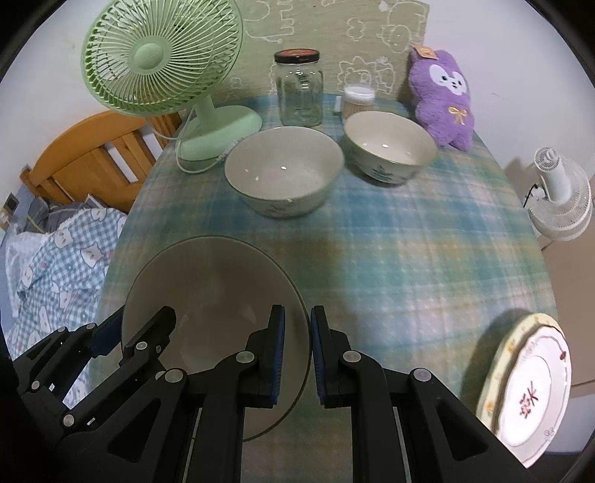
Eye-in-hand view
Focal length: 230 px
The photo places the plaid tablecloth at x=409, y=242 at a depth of 24.5 cm.
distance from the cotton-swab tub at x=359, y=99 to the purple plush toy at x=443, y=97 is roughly 16.3 cm
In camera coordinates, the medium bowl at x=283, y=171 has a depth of 26.8 cm.
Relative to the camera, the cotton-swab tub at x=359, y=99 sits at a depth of 29.5 cm.
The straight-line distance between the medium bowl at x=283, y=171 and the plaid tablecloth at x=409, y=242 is 17.3 cm.
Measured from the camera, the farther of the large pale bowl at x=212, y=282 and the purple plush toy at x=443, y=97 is the purple plush toy.
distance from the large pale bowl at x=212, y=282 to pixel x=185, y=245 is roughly 3.3 cm
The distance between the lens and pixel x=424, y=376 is 6.3 cm.
